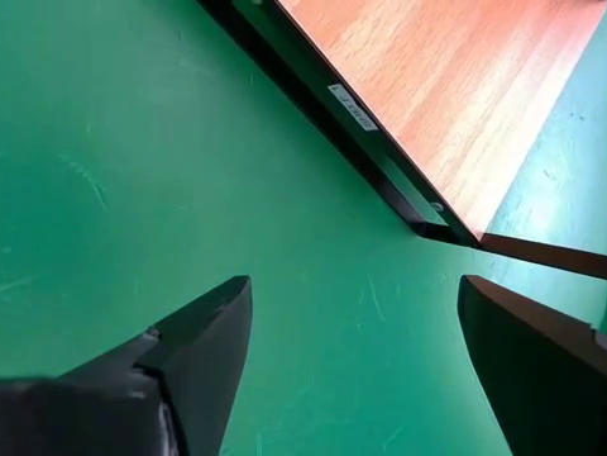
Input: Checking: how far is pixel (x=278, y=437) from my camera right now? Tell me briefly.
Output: Along the camera's viewing axis, pixel (x=278, y=437) is 0.23 m out.
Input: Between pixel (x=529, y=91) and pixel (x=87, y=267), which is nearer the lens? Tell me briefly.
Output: Of pixel (x=87, y=267) and pixel (x=529, y=91), the one in front from the camera's view is pixel (x=87, y=267).
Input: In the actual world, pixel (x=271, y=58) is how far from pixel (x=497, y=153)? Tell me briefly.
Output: Measured point to point, pixel (x=271, y=58) and pixel (x=497, y=153) are 0.13 m apart.
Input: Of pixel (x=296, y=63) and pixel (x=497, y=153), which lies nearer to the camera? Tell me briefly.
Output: Between pixel (x=296, y=63) and pixel (x=497, y=153), the one that comes first in depth is pixel (x=296, y=63).
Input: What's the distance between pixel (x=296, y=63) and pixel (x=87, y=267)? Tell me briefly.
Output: The direct distance between pixel (x=296, y=63) and pixel (x=87, y=267) works out to 0.13 m.
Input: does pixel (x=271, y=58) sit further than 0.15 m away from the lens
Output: Yes.
